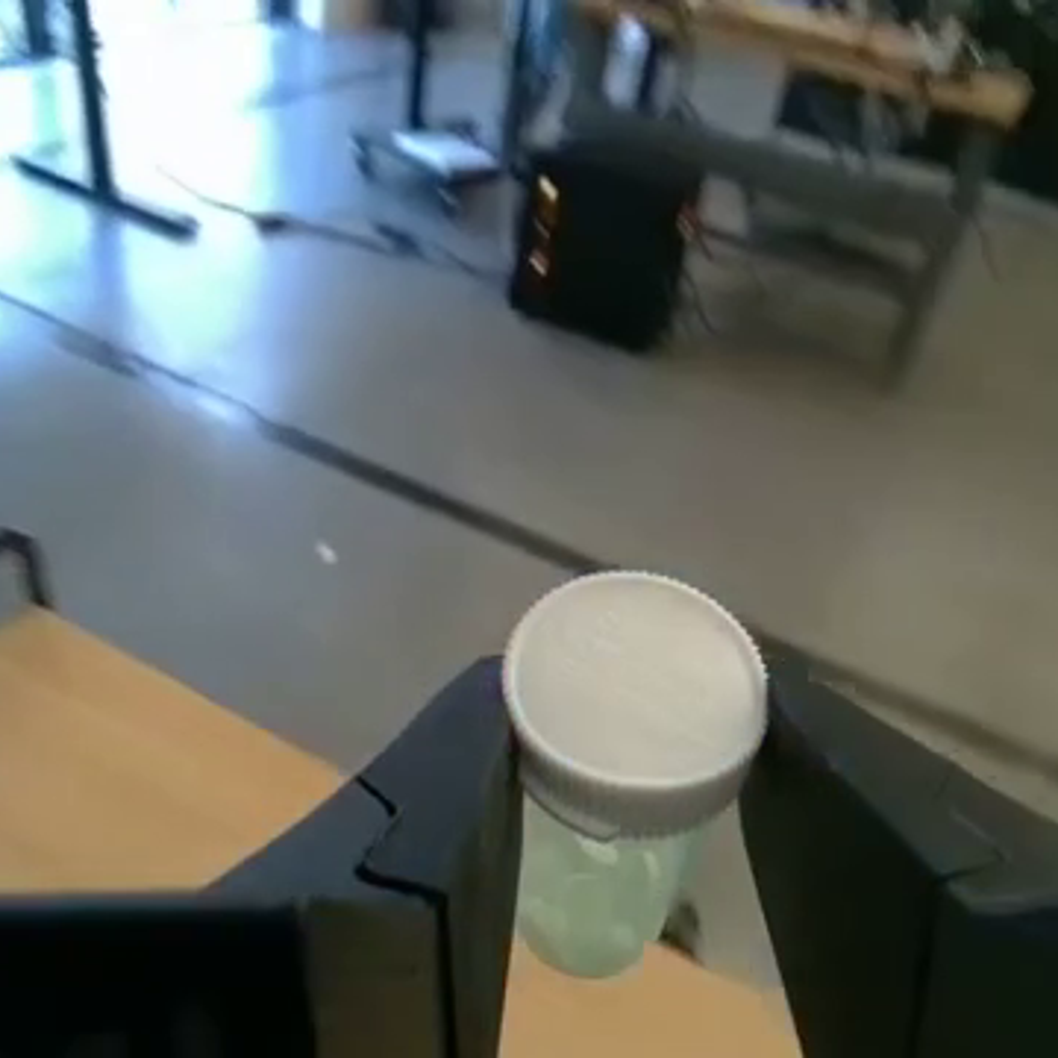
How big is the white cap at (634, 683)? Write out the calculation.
True size ≈ 2.7 cm
Endpoints: (623, 571), (650, 834)
Apparent size = √((650 - 623)² + (834 - 571)²) = 264 px
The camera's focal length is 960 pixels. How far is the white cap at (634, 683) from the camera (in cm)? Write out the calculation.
Depth = focal length × true size / apparent size = 960 × 2.7 / 264 = 9.8 cm
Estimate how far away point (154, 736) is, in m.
0.30
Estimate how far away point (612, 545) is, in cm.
207.7
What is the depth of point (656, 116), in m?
2.88
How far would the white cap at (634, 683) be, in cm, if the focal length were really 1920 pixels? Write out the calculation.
Depth = focal length × true size / apparent size = 1920 × 2.7 / 264 = 19.6 cm
